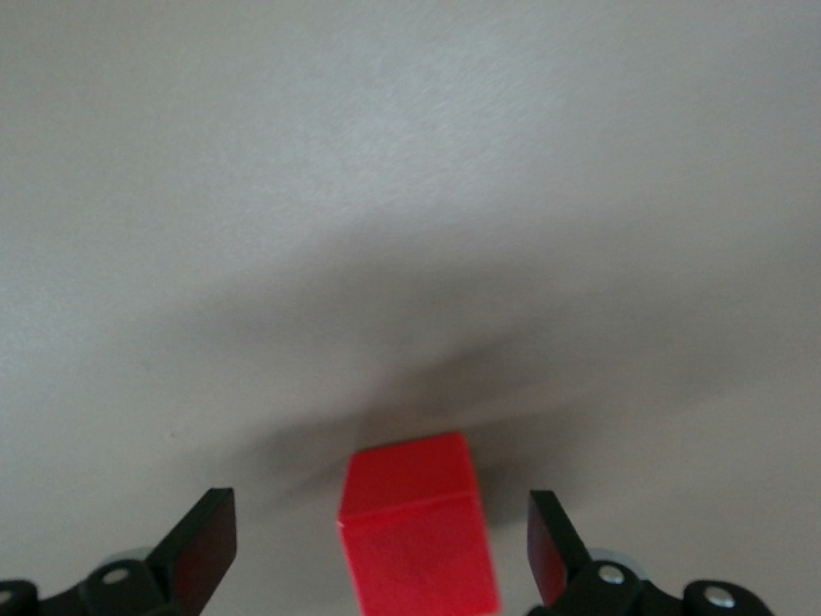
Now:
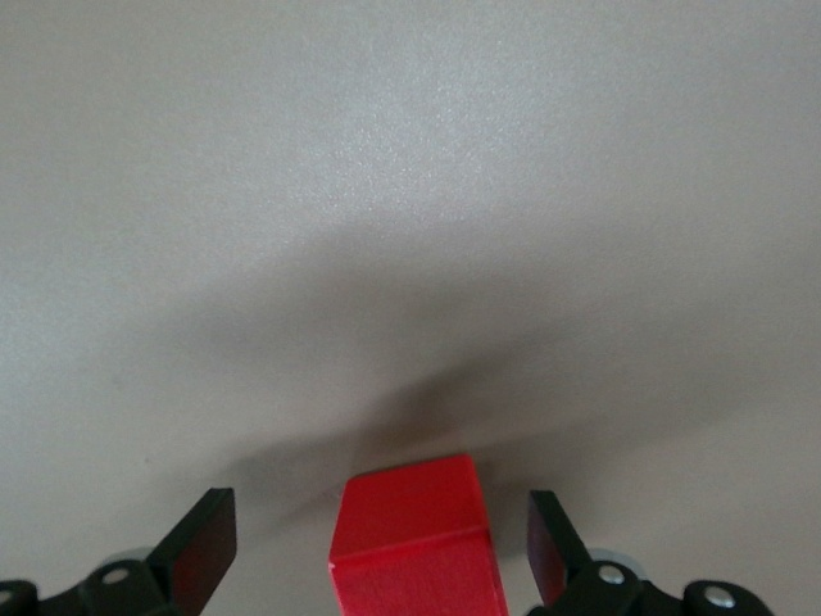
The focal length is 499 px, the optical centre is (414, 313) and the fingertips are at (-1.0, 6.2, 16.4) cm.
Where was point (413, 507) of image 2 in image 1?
[412, 476]
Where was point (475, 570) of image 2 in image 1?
[465, 530]
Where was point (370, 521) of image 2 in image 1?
[374, 488]
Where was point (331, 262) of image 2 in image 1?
[340, 259]
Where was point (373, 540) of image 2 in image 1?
[377, 503]
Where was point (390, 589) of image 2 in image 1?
[392, 545]
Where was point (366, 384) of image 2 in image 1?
[370, 368]
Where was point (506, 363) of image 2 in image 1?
[501, 350]
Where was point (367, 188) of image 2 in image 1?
[374, 192]
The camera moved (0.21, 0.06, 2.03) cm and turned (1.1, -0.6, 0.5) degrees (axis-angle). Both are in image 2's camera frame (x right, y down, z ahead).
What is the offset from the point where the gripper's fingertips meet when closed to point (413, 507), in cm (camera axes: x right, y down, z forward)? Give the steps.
In image 1: (412, 476)
Lens distortion: small
With the camera's turn undone = (412, 476) rotated by (-1.1, 0.6, -0.5) degrees = (419, 487)
Disparity in y = 487 − 507 = -20 px
Pixels from centre = 487 − 313 = 174 px
Depth = (focal length × move down − pixels from centre × move ahead) / disparity = (499 × 0.06 − 174 × 2.03) / (-20) = (29.94 − 353.22) / (-20) = -323.28 / (-20) = 16.2 cm
Right of the camera = (x − centre x) × depth / focal length = (413 − 414) × 16.2 / 499 = 0.0 cm
Down from the camera = (y − centre y) × depth / focal length = (507 − 313) × 16.2 / 499 = 6.3 cm
From the fingertips = (right, down, depth) − fingertips = (0.0, 6.3, 16.2) − (-1.0, 6.2, 16.4) = (1.0, 0.1, -0.2) cm
Would closing now pinch that exact spot? yes
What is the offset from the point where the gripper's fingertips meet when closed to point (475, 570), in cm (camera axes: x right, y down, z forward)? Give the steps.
In image 1: (465, 530)
Lens distortion: small
With the camera's turn undone = (465, 530) rotated by (-1.1, 0.6, -0.5) degrees = (473, 541)
Disparity in y = 541 − 570 = -29 px
Pixels from centre = 541 − 313 = 228 px
Depth = (focal length × move down − pixels from centre × move ahead) / disparity = (499 × 0.06 − 228 × 2.03) / (-29) = (29.94 − 462.84) / (-29) = -432.9 / (-29) = 14.9 cm
Right of the camera = (x − centre x) × depth / focal length = (475 − 414) × 14.9 / 499 = 1.8 cm
Down from the camera = (y − centre y) × depth / focal length = (570 − 313) × 14.9 / 499 = 7.7 cm
From the fingertips = (right, down, depth) − fingertips = (1.8, 7.7, 14.9) − (-1.0, 6.2, 16.4) = (2.8, 1.5, -1.5) cm
Would closing now pinch that exact spot? maybe
